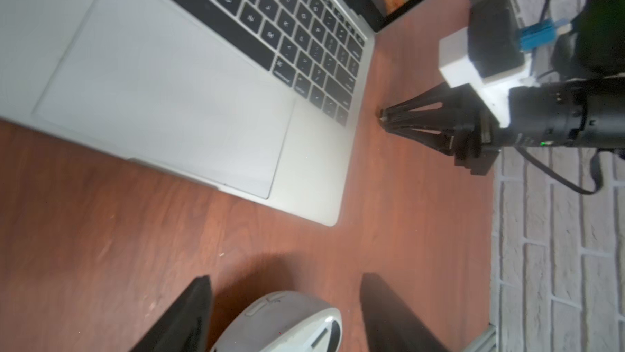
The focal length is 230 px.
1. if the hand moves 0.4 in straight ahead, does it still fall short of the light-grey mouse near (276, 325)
yes
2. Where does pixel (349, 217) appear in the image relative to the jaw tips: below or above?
above
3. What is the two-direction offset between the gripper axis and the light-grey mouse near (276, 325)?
0.3 in left; 2.8 in down
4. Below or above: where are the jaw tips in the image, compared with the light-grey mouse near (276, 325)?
above
